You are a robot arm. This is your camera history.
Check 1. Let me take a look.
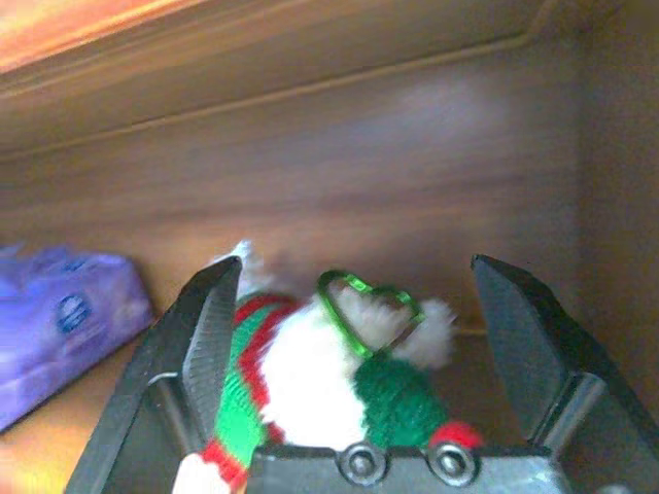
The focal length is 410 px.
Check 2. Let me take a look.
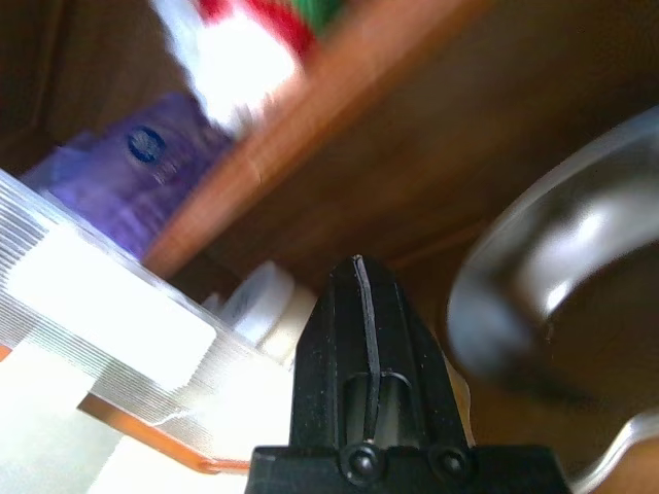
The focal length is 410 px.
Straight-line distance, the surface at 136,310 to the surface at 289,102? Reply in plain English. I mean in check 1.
I'd say 20.4 cm.
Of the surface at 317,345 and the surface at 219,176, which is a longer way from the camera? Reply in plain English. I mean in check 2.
The surface at 219,176, it's more distant.
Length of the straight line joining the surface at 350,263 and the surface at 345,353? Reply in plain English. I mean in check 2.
3.0 cm
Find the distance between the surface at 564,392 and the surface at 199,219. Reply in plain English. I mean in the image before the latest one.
That's roughly 26.2 cm.
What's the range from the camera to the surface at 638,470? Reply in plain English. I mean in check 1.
I'd estimate 6.3 cm.
